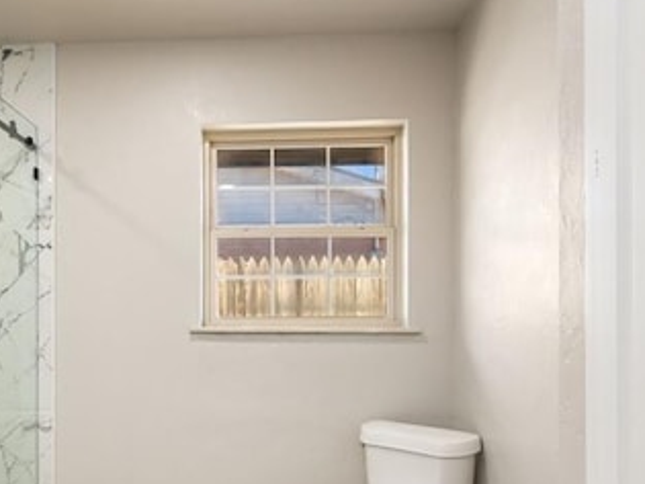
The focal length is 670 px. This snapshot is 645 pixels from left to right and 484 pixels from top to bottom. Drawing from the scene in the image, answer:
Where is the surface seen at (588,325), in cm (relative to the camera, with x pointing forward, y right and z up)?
(109, 40, -13)

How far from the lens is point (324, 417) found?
2.82m

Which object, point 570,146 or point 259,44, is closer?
point 570,146

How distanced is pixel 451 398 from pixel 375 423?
365 mm

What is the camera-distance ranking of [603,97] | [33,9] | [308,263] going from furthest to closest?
[308,263], [33,9], [603,97]

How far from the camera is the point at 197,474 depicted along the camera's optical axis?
2.75 metres

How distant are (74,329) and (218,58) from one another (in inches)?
52.4

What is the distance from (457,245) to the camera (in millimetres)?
2911

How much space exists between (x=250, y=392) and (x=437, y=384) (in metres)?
0.78

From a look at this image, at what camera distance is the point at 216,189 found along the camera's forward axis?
304cm

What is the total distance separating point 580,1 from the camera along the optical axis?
1.18 m

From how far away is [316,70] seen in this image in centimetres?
297

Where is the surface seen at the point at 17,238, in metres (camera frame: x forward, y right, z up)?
(2.67, -1.29, 0.02)

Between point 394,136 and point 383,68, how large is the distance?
293 mm

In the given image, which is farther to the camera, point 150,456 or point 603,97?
point 150,456

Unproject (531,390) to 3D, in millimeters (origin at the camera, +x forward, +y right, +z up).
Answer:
(2081, 610, -451)

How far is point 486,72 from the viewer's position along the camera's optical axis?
8.52 ft

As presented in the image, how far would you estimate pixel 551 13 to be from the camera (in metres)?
2.04

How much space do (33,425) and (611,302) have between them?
8.05 feet

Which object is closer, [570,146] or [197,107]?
[570,146]

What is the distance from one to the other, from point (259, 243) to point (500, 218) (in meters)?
1.10

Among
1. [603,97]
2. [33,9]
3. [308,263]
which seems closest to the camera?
[603,97]

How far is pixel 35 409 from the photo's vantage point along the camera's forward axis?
8.88 ft
